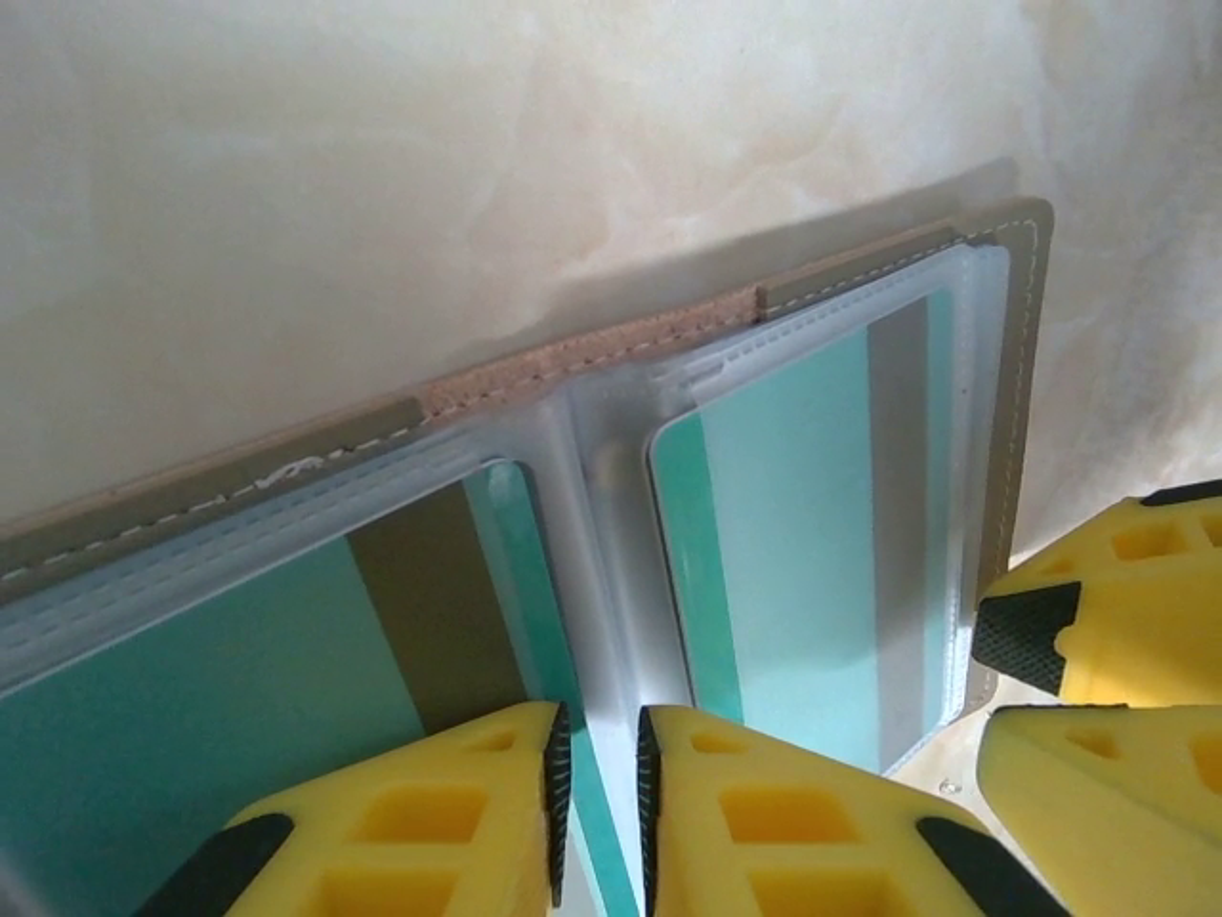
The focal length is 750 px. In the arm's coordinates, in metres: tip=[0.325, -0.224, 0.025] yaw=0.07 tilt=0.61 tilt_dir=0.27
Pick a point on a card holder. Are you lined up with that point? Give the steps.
Card holder: pixel (573, 363)
Spot straight below the gripper: (586, 721)
Gap right in the image ≈ 0.002 m
Gap up in the image ≈ 0.045 m
Image right, in the arm's axes = (cos(yaw), sin(yaw)) = (cos(0.07), sin(0.07)) = (0.998, 0.070)
Image up, in the arm's axes = (-sin(yaw), cos(yaw)) = (-0.070, 0.998)
Move = gap right × image right + gap up × image up = 0.002 × (0.998, 0.070) + 0.045 × (-0.070, 0.998) = (-0.001, 0.045) m
New position = tip + move = (0.325, -0.224) + (-0.001, 0.045) = (0.324, -0.179) m
Length of the move = √((-0.001)² + 0.045²) = 0.045 m
Lined up (within 0.02 m)? 0.045 ≥ 0.02, so no
